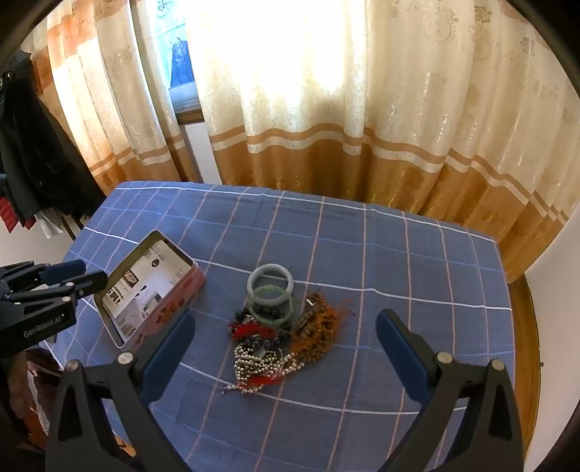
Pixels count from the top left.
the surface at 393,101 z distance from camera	19.1 in
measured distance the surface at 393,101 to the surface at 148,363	28.8 in
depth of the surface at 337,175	31.3 in
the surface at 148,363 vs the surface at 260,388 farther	the surface at 260,388
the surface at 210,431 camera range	8.4 in
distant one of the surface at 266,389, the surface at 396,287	the surface at 396,287
